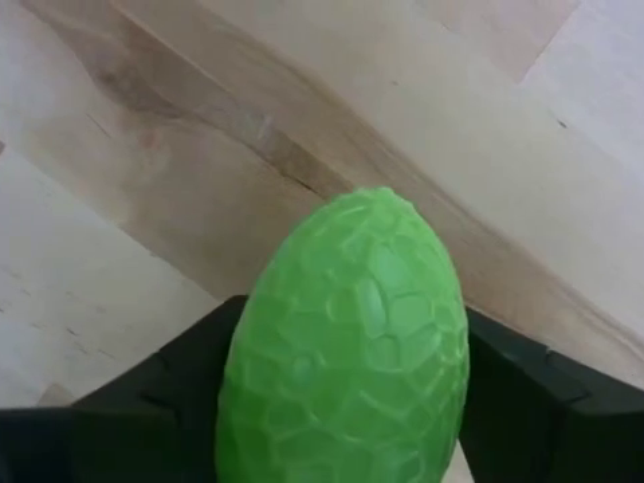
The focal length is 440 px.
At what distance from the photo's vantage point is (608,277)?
4.53 inches

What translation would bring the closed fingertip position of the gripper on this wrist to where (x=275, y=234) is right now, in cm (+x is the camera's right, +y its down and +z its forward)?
(-1.9, -2.0, 0.3)

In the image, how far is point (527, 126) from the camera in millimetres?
111

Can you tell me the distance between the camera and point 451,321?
0.252 ft

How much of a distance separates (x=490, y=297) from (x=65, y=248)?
4.39 inches

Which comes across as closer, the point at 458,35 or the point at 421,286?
the point at 421,286

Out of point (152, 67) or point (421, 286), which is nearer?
point (421, 286)

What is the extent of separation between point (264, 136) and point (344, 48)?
29 mm

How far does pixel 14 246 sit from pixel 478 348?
0.115 m

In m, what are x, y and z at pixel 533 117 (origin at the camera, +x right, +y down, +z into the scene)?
(0.053, -0.031, 0.111)

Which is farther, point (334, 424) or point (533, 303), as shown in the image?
point (533, 303)

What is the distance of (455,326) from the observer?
0.255 ft

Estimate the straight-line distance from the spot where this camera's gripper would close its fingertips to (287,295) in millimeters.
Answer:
40

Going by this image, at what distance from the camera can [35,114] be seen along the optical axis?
10.8cm

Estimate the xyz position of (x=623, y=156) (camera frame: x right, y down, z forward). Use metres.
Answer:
(0.076, -0.022, 0.112)

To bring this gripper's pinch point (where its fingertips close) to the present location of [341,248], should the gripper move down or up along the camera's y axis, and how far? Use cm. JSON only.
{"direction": "up", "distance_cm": 1.7}

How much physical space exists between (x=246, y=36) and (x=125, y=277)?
6.8 cm

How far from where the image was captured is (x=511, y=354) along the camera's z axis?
0.076 m

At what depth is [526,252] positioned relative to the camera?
0.374ft

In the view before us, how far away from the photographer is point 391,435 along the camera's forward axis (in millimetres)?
66

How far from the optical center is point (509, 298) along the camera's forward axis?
0.115 meters

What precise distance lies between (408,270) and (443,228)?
43mm

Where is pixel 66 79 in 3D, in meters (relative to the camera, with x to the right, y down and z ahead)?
(-0.065, -0.041, 0.108)

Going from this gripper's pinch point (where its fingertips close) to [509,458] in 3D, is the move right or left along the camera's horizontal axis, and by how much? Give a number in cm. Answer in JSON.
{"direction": "right", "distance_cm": 2.4}

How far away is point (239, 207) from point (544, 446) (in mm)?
81
